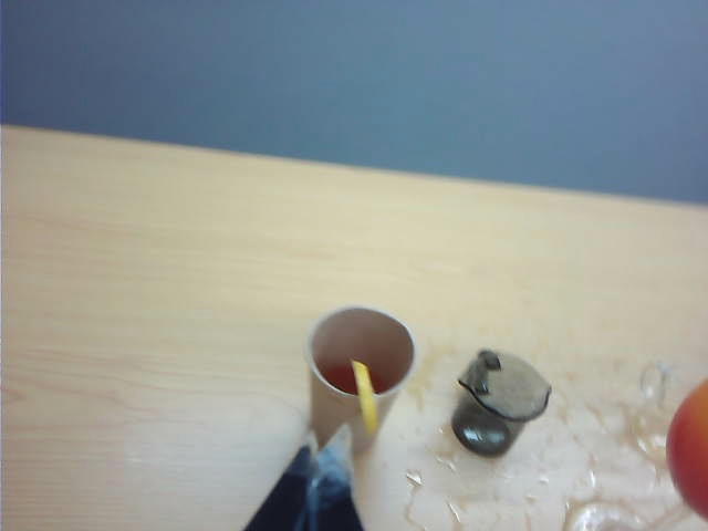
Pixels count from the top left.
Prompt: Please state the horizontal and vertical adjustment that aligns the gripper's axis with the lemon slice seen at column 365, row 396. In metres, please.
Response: Right 0.009 metres / down 0.122 metres

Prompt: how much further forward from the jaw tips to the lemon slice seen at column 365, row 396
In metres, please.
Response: 0.147 metres

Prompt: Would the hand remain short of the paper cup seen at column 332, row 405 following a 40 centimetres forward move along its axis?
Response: No

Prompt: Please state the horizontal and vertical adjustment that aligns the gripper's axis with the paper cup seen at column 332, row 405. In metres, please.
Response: Left 0.012 metres / down 0.152 metres

